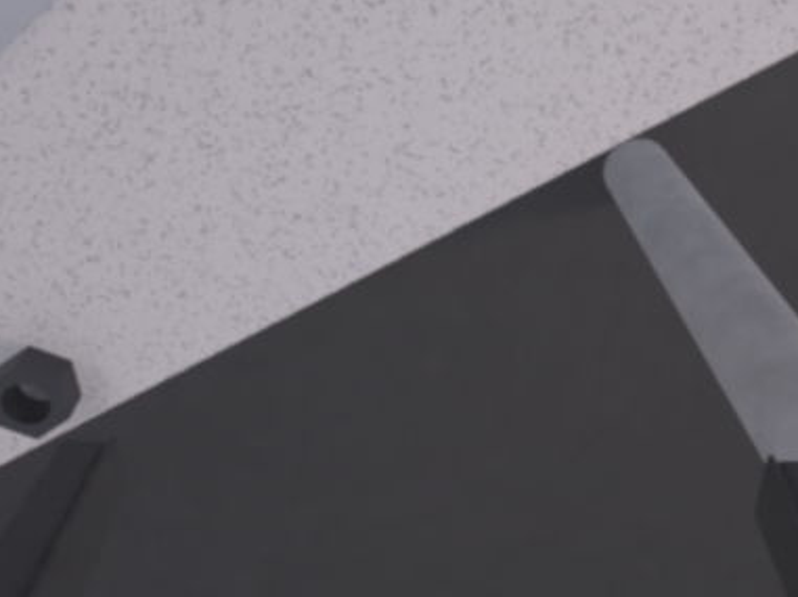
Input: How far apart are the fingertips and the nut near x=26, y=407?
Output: ~32.0 centimetres
